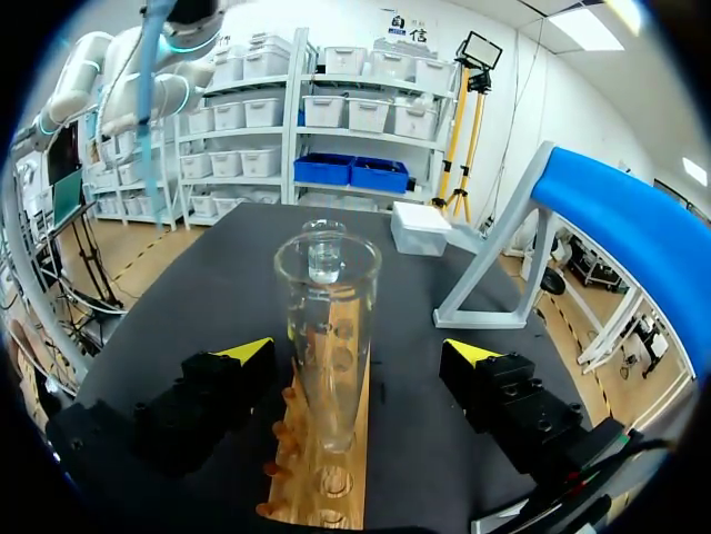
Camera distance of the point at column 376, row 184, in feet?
The depth is 5 ft.
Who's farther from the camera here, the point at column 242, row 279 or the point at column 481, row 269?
I'd go with the point at column 242, row 279.
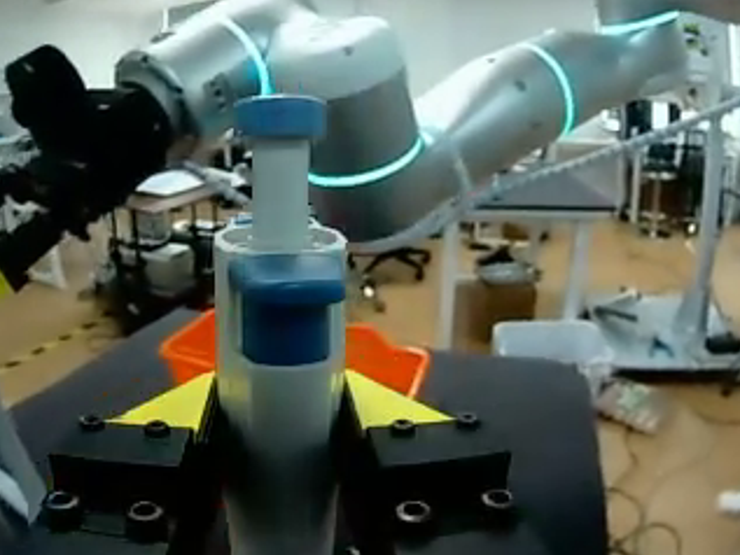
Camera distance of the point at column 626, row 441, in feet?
The depth is 5 ft.
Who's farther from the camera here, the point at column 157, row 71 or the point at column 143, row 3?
I'd go with the point at column 143, row 3.
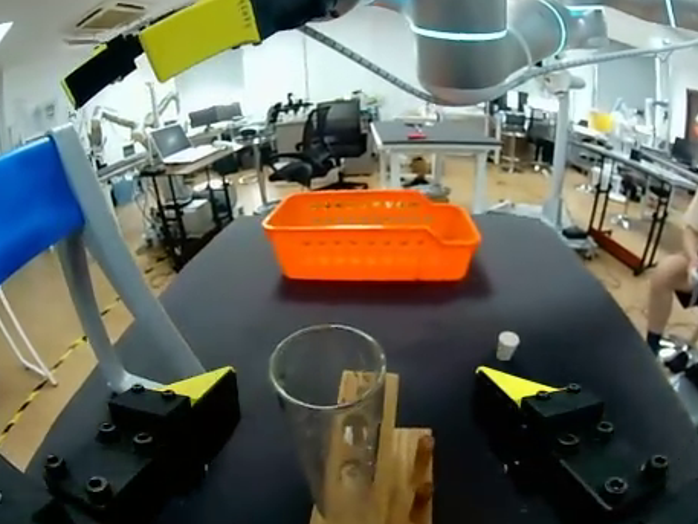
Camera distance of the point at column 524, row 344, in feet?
The depth is 1 ft.
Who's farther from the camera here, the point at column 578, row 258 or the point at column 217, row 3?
I'd go with the point at column 578, row 258.
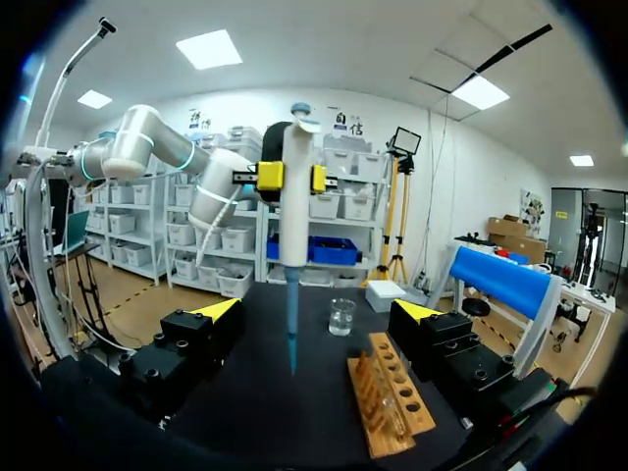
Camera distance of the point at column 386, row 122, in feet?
The depth is 8 ft.
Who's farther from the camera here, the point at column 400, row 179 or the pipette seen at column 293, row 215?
I'd go with the point at column 400, row 179.
